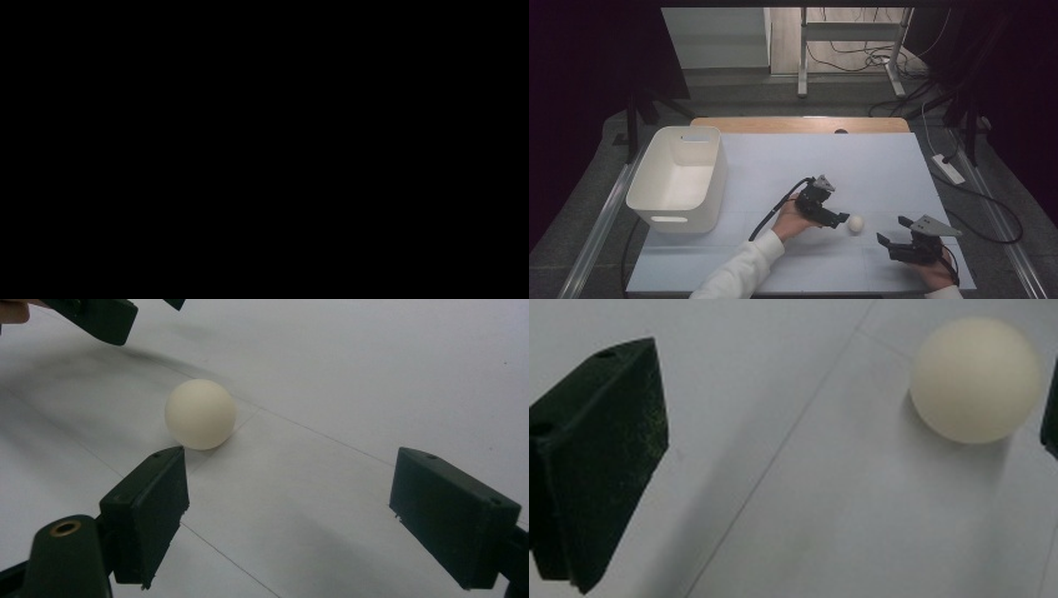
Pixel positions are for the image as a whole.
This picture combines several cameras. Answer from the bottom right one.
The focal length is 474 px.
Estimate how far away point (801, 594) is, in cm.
13.1
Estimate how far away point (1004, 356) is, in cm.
13.7
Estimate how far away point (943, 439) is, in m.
0.16
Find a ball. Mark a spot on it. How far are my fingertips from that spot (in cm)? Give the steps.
Where the fingertips would meet: at (846, 385), depth ≈ 10.8 cm
Ball: at (978, 378), depth ≈ 13.4 cm
Forward = object depth - fingertip depth = 13.4 - 10.8 = 2.6 cm
Right of the fingertips ≈ 3.9 cm
Down from the fingertips ≈ -0.3 cm
Distance = √(forward² + right² + down²) = √(2.6² + 3.9² + (-0.3)²) = 4.7 cm
